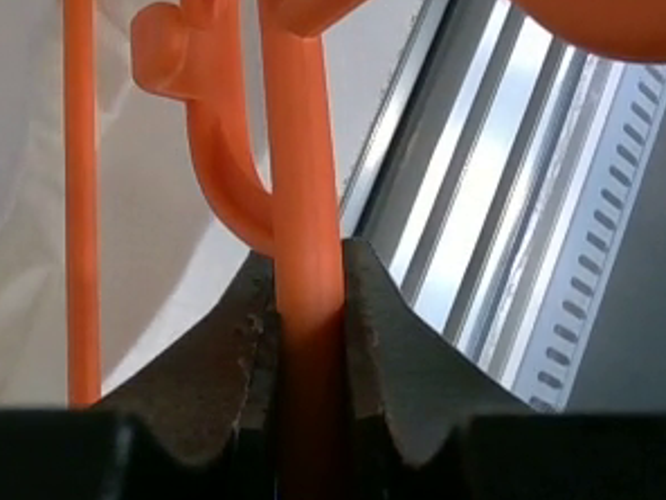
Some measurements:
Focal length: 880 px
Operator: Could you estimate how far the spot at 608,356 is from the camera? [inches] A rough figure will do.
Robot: Estimated at 17 inches.
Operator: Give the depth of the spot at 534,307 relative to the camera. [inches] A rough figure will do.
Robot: The depth is 15 inches.
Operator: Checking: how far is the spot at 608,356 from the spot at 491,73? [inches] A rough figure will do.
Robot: My estimate is 6 inches.
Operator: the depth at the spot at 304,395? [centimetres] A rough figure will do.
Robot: 10 centimetres or so.
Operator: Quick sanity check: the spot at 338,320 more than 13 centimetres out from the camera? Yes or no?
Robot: no
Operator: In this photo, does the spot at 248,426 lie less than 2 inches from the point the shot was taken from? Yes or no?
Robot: no
